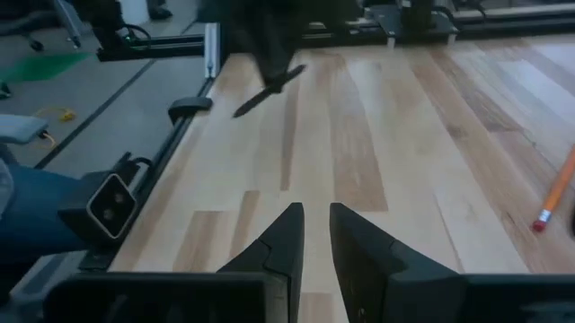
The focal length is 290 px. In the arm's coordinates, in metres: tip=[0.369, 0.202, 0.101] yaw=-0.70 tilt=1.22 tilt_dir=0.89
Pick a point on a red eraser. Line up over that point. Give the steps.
Red eraser: pixel (540, 224)
Going straight down, the gripper lands: below the image
Error right in the image ≈ 0.180 m
Error up in the image ≈ 0.070 m
Image right, in the arm's axes = (cos(yaw), sin(yaw)) = (cos(-0.70), sin(-0.70)) = (0.765, -0.644)
Image up, in the arm's axes = (-sin(yaw), cos(yaw)) = (0.644, 0.765)
Move = error right × image right + error up × image up = 0.180 × (0.765, -0.644) + 0.070 × (0.644, 0.765) = (0.183, -0.062) m
New position = tip + move = (0.369, 0.202) + (0.183, -0.062) = (0.552, 0.140) m
Length of the move = √(0.183² + (-0.062)²) = 0.193 m
Lined up to begin with (within 0.02 m)? 0.193 ≥ 0.02, so no
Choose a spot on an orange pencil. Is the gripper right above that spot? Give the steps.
Orange pencil: pixel (553, 196)
Going straight down, the gripper lands: below the image
Error right in the image ≈ 0.209 m
Error up in the image ≈ 0.099 m
Image right, in the arm's axes = (cos(yaw), sin(yaw)) = (cos(-0.70), sin(-0.70)) = (0.765, -0.644)
Image up, in the arm's axes = (-sin(yaw), cos(yaw)) = (0.644, 0.765)
Move = error right × image right + error up × image up = 0.209 × (0.765, -0.644) + 0.099 × (0.644, 0.765) = (0.224, -0.059) m
New position = tip + move = (0.369, 0.202) + (0.224, -0.059) = (0.593, 0.143) m
Length of the move = √(0.224² + (-0.059)²) = 0.232 m
Lined up (within 0.02 m)? 0.232 ≥ 0.02, so no
